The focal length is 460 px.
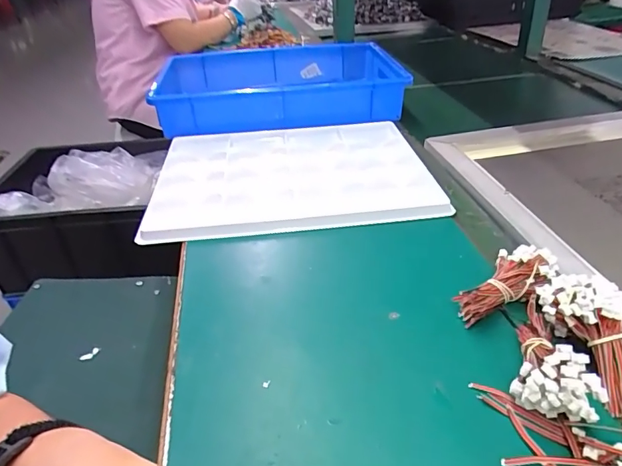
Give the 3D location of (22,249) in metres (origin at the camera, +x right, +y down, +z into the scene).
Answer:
(-0.718, 0.040, 1.137)

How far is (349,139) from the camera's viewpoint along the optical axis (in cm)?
71.4

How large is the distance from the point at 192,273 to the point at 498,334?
11.76 inches

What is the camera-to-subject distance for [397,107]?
2.553 feet

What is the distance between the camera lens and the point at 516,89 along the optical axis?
39.56 inches

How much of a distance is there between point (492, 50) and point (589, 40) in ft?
0.883

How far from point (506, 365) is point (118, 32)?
137.1cm

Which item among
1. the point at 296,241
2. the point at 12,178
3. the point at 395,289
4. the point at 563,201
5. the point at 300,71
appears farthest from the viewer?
the point at 12,178

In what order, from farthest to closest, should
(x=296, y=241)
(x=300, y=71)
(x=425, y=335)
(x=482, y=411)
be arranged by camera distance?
1. (x=300, y=71)
2. (x=296, y=241)
3. (x=425, y=335)
4. (x=482, y=411)

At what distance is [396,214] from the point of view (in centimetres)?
53.0

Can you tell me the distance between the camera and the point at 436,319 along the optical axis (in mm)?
406

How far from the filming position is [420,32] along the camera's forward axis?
1474 mm

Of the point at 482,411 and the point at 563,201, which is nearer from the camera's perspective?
the point at 482,411

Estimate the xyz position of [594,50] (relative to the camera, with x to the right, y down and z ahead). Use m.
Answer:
(0.771, -0.498, 1.244)

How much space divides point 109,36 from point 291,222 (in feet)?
3.660

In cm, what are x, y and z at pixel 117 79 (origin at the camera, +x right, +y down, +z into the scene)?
(-53.9, -42.8, 127.7)

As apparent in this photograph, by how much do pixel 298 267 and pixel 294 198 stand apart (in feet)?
0.483

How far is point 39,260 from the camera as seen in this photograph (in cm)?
115.0

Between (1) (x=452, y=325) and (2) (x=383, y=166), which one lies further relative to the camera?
(2) (x=383, y=166)

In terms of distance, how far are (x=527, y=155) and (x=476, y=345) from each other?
424mm

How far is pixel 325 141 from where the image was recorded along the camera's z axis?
0.719 meters

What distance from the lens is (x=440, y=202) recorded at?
1.769ft

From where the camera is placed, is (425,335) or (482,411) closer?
(482,411)
